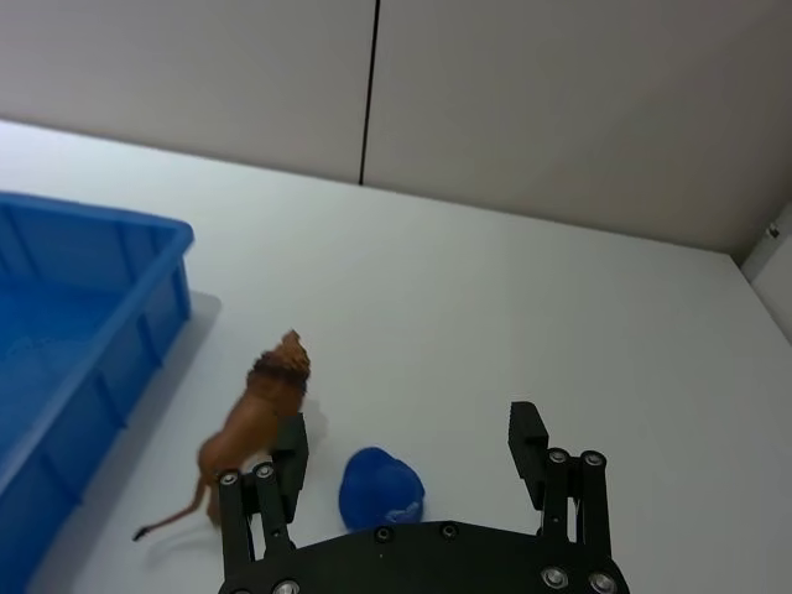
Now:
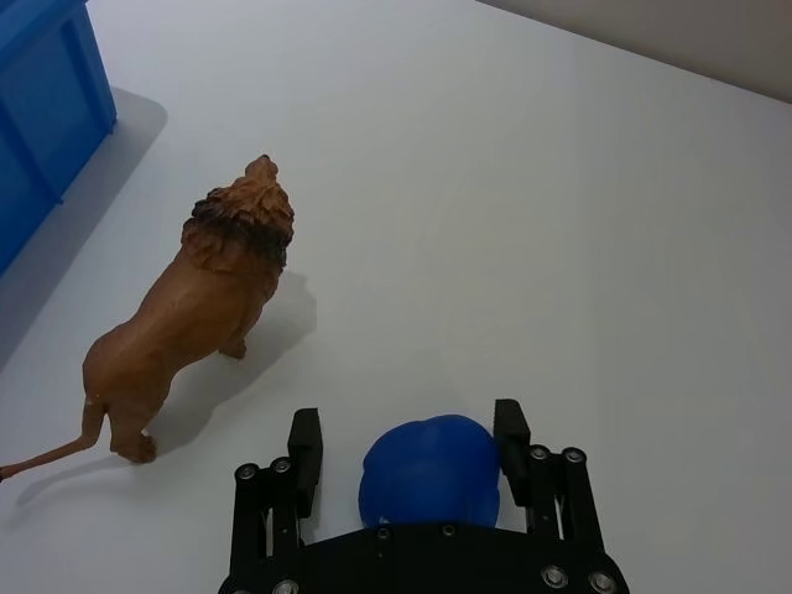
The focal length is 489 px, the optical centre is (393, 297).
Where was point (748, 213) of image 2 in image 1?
[631, 328]
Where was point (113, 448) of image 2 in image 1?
[208, 513]
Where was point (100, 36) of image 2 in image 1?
hidden
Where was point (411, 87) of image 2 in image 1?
[384, 266]
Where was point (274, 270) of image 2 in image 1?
[300, 394]
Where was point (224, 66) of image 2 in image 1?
[258, 266]
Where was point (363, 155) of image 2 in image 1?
[353, 317]
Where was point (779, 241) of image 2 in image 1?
[655, 346]
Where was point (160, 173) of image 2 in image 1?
[221, 342]
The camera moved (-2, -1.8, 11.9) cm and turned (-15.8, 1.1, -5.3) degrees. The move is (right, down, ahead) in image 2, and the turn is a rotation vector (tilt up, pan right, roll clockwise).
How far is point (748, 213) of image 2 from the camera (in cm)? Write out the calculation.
Same point in image 1: (631, 328)
Lens distortion: small
With the camera's turn undone = (631, 328) rotated by (15.8, -1.1, 5.3) degrees = (625, 214)
Shift in x = 625 − 748 = -123 px
Pixels from centre = 625 − 393 = 232 px
Depth = (focal length × move right − pixels from centre × move ahead) ÷ shift = (489 × (-2) − 232 × 11.9) ÷ (-123) = (-978 − 2760.8) ÷ (-123) = -3738.8 ÷ (-123) = 30.4 cm
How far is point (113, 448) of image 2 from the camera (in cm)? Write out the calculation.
Same point in image 1: (208, 513)
Lens distortion: small
With the camera's turn undone = (208, 513) rotated by (15.8, -1.1, 5.3) degrees = (199, 350)
Shift in y = 350 − 448 = -98 px
Pixels from centre = 350 − 297 = 53 px
Depth = (focal length × move down − pixels from centre × move ahead) ÷ shift = (489 × (-1.8) − 53 × 11.9) ÷ (-98) = (-880.2 − 630.7) ÷ (-98) = -1510.9 ÷ (-98) = 15.4 cm
